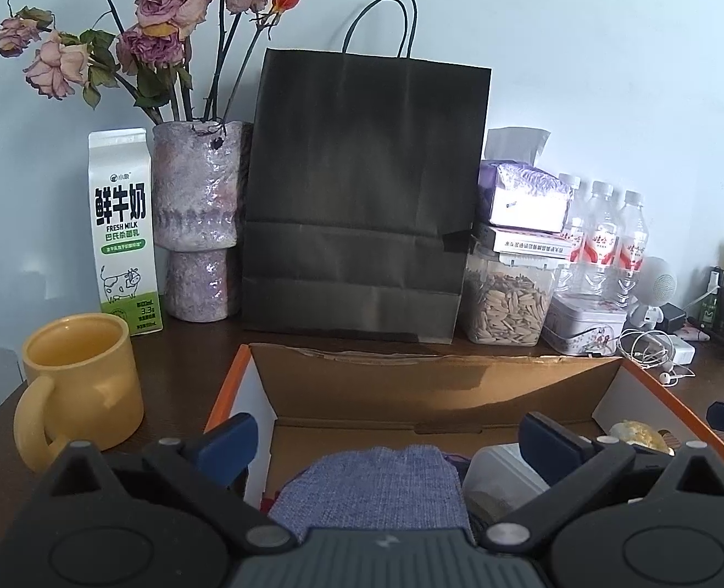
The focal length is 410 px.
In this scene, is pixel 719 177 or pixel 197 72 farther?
pixel 719 177

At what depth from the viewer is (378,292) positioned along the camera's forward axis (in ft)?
1.549

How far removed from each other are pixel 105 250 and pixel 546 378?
17.75 inches

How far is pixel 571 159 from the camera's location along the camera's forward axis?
52.6 centimetres

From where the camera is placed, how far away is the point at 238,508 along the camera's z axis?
6.6 cm

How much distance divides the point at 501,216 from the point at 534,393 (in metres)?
0.196

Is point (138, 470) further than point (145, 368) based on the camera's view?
No

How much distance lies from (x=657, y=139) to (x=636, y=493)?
678mm

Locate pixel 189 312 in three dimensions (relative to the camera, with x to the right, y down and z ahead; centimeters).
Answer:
(-21.3, 2.1, 47.4)

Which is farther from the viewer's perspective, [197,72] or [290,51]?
[197,72]

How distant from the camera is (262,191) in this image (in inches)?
17.23

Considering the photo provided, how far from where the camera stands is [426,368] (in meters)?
0.302

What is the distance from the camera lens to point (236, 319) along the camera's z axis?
0.500 meters

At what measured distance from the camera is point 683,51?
0.453 m

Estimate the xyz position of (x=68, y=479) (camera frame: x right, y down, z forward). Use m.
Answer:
(-0.068, 0.040, 0.068)

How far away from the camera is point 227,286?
1.603 ft

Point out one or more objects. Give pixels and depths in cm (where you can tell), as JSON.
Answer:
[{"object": "blue-grey knitted cloth", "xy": [376, 487]}, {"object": "yellow mug", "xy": [82, 383], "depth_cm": 22.7}, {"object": "open cardboard box", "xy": [436, 383], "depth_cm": 30.7}, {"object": "black paper bag", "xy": [365, 196], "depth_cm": 44.4}]

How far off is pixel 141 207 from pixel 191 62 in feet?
0.739
